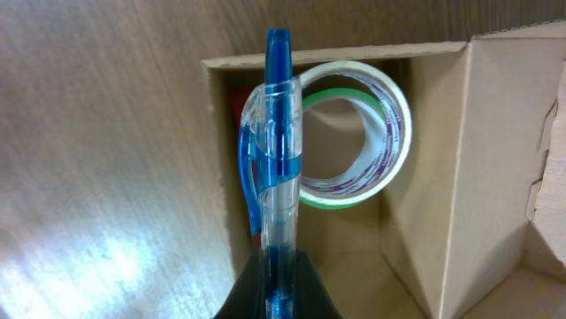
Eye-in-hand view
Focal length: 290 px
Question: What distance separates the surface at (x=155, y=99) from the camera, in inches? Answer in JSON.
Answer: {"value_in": 9}

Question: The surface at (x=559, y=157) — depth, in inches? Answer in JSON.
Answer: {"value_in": 9}

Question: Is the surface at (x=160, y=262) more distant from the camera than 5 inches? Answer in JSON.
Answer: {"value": true}

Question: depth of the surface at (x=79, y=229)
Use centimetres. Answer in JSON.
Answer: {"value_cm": 26}

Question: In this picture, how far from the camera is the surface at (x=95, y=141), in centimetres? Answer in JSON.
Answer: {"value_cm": 24}

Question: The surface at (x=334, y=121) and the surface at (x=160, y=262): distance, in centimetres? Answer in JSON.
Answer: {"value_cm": 21}

